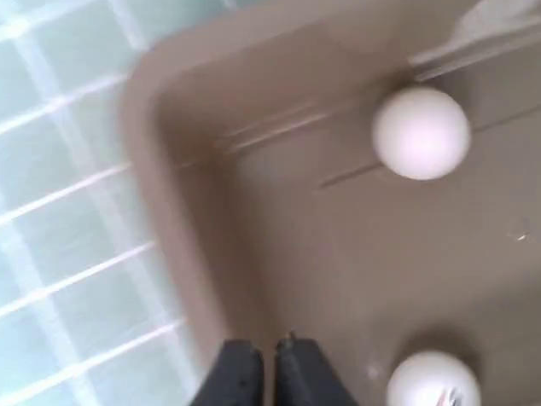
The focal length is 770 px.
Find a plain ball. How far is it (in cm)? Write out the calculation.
Pixel: (422, 125)
Edges: (373, 133), (469, 133)
Span in the image = 469 − 373 = 96 px
Actual span ≈ 4.1 cm
Distance from the camera = focal length × actual span ÷ span in the image = 770 × 4.1 ÷ 96 = 32.9 cm
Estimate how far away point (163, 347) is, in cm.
36.1
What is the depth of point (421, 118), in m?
0.328
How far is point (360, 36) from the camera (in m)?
0.294
